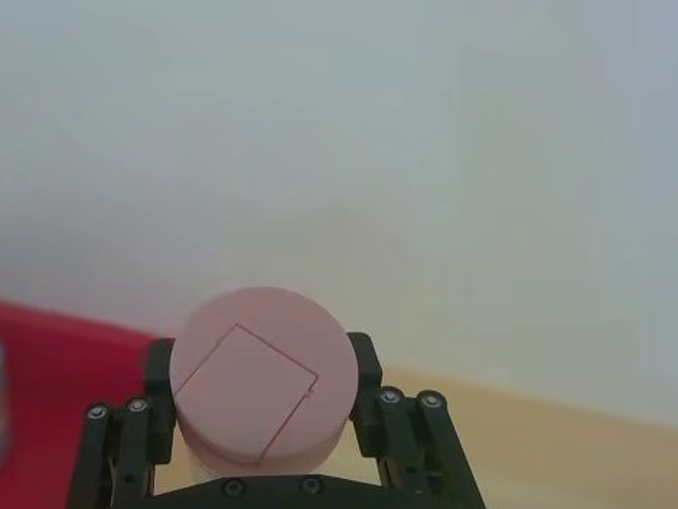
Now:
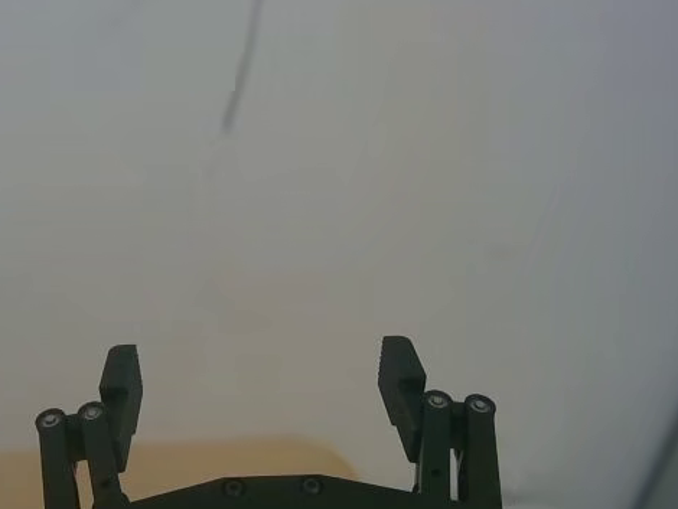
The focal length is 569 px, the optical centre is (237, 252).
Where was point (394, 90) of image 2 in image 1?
out of view
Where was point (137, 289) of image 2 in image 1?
[584, 222]
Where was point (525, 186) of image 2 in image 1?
out of view
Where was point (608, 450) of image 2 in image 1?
out of view
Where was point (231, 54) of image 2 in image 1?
out of view
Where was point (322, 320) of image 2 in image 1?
out of view
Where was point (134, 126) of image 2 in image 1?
[674, 8]
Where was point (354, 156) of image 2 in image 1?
out of view
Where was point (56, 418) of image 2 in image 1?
on the gripper
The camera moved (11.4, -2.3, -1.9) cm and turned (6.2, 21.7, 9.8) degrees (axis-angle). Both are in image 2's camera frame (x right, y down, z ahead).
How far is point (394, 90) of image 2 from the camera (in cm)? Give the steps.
Match in image 1: out of view, so can't triangulate
Depth by eye ≈ 31.1 cm
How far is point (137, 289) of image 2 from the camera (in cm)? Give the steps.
Match in image 1: (584, 222)
Lens distortion: small
With the camera's turn undone = (584, 222) rotated by (-6.2, -21.7, -9.8) degrees = (330, 250)
Parallax in x = 330 - 137 = 193 px
Pixels from centre = 330 - 237 = 93 px
Depth = (focal length * move right - pixels from centre * move ahead) / parallax = (569 * 11.4 - 93 * (-1.9)) / 193 = (6486.6 - (-176.7)) / 193 = 6663.3 / 193 = 34.5 cm
